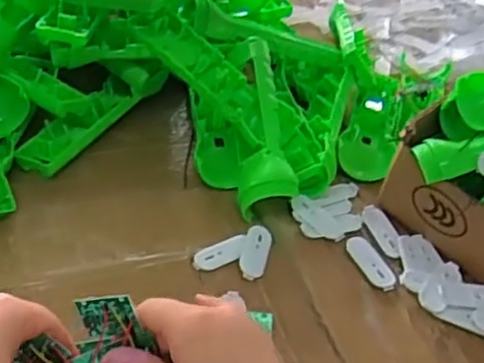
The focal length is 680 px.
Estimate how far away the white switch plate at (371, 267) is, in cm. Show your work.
Opposite edges: (349, 237), (391, 290)
Actual span ≈ 4.9 cm
Apparent span = sqrt((391 - 349)^2 + (290 - 237)^2) = 68 px
Distance from the camera = focal length * actual span / apparent span = 680 * 4.9 / 68 = 49.0 cm
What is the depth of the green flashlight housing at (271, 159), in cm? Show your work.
Opposite edges: (251, 39), (287, 197)
Actual span ≈ 13.4 cm
Apparent span = sqrt((287 - 251)^2 + (197 - 39)^2) = 162 px
Distance from the camera = focal length * actual span / apparent span = 680 * 13.4 / 162 = 56.2 cm
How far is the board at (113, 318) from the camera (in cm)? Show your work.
Opposite edges: (74, 301), (151, 338)
Actual span ≈ 4.7 cm
Apparent span = sqrt((151 - 74)^2 + (338 - 301)^2) = 85 px
Distance from the camera = focal length * actual span / apparent span = 680 * 4.7 / 85 = 37.6 cm
